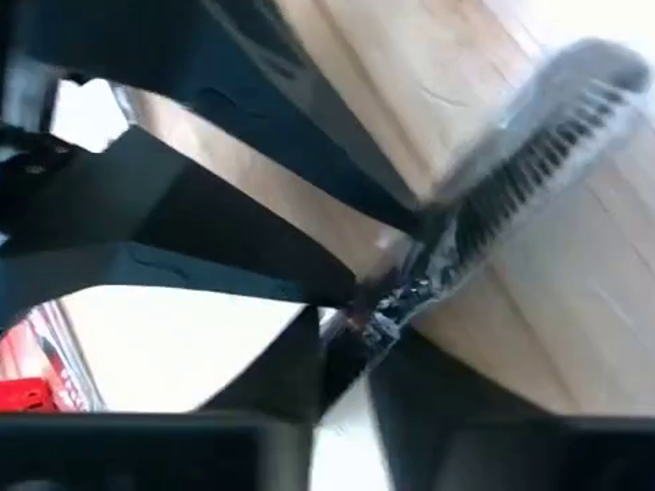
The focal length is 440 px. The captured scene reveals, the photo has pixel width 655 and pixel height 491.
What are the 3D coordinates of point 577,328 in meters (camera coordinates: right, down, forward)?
(0.046, 0.015, 0.083)

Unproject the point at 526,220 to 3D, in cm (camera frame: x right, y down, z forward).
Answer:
(3.5, -0.4, 7.9)

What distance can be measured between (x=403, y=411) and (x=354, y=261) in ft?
0.15

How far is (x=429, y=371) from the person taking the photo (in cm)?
7.1

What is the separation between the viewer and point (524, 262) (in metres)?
0.08

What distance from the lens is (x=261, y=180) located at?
12.7cm

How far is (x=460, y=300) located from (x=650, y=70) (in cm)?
4.9

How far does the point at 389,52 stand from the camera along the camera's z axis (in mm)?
99

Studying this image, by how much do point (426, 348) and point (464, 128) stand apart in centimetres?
4.5

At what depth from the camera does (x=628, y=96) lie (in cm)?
7.0

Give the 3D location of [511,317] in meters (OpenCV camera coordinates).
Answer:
(0.036, 0.014, 0.089)

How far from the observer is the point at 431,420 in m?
0.06

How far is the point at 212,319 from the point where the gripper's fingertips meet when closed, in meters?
0.06

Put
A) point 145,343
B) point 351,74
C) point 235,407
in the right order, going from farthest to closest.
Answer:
point 145,343 > point 351,74 > point 235,407

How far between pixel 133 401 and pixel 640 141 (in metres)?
0.19

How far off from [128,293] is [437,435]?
0.15 meters

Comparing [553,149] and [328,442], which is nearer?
[553,149]

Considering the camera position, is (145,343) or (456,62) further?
(145,343)

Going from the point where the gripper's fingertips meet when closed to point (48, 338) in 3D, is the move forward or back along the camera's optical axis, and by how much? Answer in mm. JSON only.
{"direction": "forward", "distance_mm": 114}

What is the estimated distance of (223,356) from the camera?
0.15 m

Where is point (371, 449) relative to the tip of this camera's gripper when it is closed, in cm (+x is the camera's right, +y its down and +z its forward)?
(0.7, 3.3, 0.4)

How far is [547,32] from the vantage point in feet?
0.27

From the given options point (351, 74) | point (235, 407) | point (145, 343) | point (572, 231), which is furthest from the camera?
point (145, 343)

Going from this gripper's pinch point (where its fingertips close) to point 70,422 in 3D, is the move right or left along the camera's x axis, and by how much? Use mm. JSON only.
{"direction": "left", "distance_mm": 25}

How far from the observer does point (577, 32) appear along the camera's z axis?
0.257 ft

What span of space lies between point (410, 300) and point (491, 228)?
21 mm

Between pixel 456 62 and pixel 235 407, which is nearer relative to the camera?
pixel 235 407
